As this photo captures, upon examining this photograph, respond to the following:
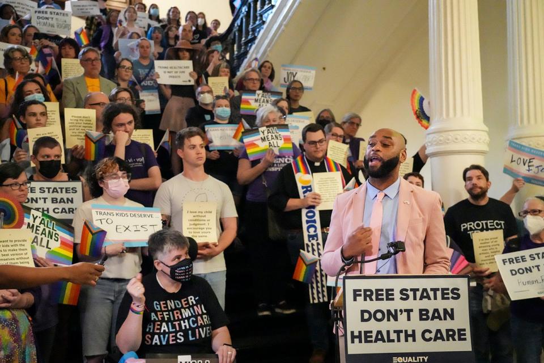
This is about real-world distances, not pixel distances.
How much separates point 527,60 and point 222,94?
11.3ft

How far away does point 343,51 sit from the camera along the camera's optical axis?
10.8m

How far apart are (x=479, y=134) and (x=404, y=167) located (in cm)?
82

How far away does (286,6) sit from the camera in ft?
33.0

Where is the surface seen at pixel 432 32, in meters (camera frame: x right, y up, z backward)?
(1.59, 1.48, -6.59)

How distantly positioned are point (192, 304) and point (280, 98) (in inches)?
154

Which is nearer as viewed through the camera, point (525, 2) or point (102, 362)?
point (102, 362)

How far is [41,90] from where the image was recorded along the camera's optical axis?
21.2 ft

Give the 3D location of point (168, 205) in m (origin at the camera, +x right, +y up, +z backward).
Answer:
(-0.81, -0.19, -5.20)

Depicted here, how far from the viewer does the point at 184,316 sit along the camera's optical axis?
396 centimetres

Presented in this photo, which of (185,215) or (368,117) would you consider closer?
(185,215)

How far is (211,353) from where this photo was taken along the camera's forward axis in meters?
3.97

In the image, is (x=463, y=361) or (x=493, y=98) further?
(x=493, y=98)

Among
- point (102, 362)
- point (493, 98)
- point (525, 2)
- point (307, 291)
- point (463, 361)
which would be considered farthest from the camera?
point (493, 98)

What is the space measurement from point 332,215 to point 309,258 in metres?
1.88

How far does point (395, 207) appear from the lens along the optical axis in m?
3.37

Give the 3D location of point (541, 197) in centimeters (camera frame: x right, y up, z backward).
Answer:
(222, -13, -546)

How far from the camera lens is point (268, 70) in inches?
349

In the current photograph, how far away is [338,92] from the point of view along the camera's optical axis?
1141cm

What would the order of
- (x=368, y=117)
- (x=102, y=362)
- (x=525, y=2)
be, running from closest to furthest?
(x=102, y=362) → (x=525, y=2) → (x=368, y=117)

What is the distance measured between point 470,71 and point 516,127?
39.3 inches

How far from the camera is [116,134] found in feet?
17.8

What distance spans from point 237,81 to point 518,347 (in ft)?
15.6
